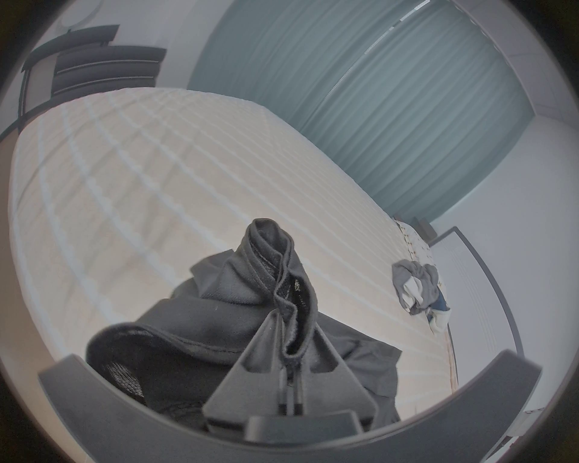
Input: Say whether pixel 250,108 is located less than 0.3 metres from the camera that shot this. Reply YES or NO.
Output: NO
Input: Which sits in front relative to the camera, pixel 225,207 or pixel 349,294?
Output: Pixel 225,207, I think.
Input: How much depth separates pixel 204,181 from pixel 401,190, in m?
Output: Something like 1.083 metres.
